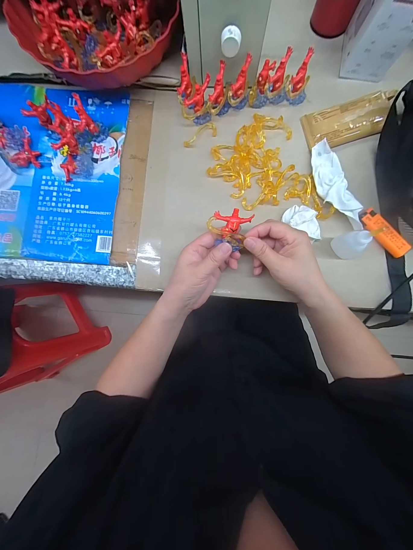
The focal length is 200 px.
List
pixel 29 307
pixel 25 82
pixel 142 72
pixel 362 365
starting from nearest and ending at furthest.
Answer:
pixel 362 365 → pixel 142 72 → pixel 25 82 → pixel 29 307

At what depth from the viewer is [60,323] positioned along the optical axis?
1071 millimetres

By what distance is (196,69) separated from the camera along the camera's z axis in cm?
31.5

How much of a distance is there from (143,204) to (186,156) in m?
0.104

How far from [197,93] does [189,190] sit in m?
0.132

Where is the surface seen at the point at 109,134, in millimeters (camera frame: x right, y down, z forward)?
(-159, -231, 334)

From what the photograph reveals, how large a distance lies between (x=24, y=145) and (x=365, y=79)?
0.554 metres

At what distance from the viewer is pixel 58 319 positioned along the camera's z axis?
1070 mm

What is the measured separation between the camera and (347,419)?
0.855 feet

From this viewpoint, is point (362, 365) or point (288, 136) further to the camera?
point (288, 136)

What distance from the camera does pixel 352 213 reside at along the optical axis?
0.287 meters

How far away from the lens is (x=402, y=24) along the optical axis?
0.262 m

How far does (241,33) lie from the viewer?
267 millimetres

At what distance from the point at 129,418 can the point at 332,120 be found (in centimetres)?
50.4

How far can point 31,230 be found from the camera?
0.327 m

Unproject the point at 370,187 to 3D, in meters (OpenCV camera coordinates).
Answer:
(0.256, -0.136, 0.316)

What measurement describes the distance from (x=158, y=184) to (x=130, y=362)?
275 mm

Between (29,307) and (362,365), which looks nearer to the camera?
(362,365)

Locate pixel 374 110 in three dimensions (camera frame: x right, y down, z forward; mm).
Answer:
(250, -245, 303)

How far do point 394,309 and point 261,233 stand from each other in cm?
23.5

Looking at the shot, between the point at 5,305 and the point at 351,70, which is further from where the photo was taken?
the point at 5,305

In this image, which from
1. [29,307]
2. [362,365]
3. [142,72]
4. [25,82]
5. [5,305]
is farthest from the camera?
[29,307]

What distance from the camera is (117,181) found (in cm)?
32.9
